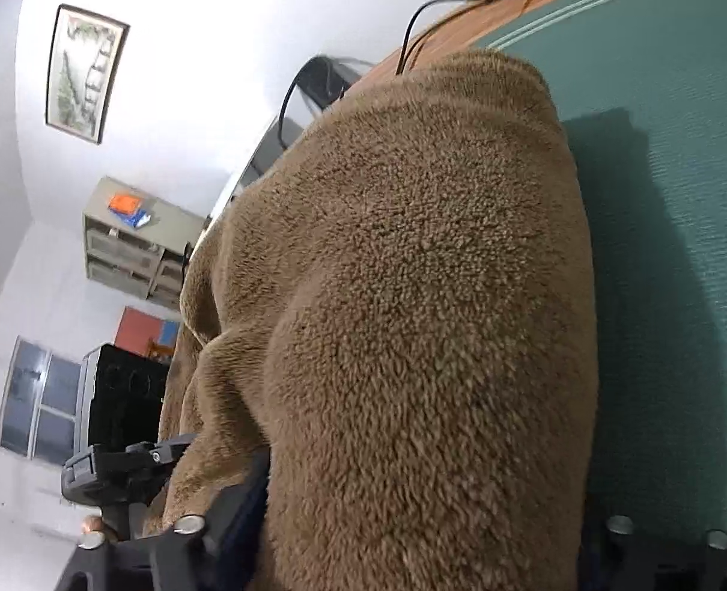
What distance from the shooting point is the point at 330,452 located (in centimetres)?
6.3

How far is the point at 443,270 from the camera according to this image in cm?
7.5

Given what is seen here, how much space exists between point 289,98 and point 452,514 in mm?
2257

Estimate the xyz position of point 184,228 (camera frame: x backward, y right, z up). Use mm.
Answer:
(-2999, -1593, 634)

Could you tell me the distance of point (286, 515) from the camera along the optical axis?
64 mm

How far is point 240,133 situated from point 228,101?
0.275 meters

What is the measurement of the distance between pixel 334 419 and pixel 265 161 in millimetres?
2388

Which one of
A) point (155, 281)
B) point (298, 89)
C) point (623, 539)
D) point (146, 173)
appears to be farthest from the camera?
point (155, 281)

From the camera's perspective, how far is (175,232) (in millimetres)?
2957

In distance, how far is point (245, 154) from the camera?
230.0 centimetres

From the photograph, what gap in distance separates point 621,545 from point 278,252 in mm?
114

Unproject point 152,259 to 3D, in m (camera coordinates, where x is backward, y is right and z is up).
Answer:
(-3.155, -2.031, 0.412)

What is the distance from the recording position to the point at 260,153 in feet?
7.009

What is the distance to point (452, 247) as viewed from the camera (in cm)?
7.8

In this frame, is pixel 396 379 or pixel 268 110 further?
pixel 268 110

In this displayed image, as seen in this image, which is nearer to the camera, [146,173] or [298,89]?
[298,89]

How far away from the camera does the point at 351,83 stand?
1.817 m
